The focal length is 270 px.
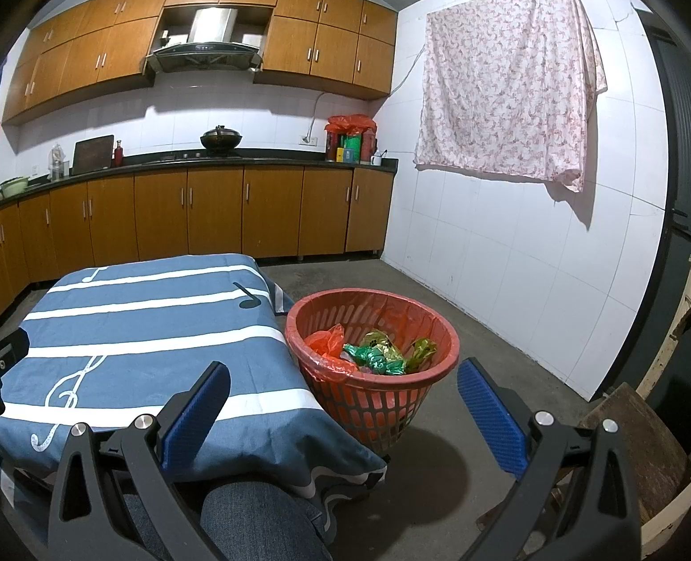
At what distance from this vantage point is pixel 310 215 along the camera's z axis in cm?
192.3

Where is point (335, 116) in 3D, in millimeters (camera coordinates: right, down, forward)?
(-94, -1486, 2156)

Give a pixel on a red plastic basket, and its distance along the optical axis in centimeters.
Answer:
[389,394], 33.6 centimeters

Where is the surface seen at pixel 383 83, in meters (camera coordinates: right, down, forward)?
(0.328, -1.689, 1.883)

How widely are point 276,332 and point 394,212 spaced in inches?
75.45

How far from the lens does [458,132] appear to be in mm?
1420

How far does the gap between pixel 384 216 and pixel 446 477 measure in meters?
1.930

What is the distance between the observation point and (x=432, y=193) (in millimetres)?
1729

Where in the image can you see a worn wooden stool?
(633, 444)

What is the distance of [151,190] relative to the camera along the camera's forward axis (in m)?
1.346

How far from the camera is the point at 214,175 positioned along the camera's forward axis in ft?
4.964

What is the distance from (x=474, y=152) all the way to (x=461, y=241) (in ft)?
1.809

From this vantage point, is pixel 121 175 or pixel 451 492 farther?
pixel 121 175

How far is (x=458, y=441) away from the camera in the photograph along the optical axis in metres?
0.724

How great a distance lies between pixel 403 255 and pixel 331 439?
6.258ft

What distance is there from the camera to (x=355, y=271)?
6.701 feet

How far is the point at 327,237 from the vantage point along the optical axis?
2055mm

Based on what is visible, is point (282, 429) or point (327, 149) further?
point (327, 149)

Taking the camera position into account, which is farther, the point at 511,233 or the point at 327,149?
the point at 327,149

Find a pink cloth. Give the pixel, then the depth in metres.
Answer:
(510, 92), 1.007 metres
